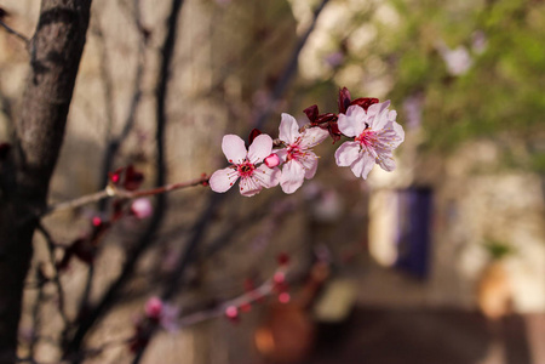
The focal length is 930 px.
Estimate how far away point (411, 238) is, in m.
2.27
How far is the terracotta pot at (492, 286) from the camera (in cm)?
186.9
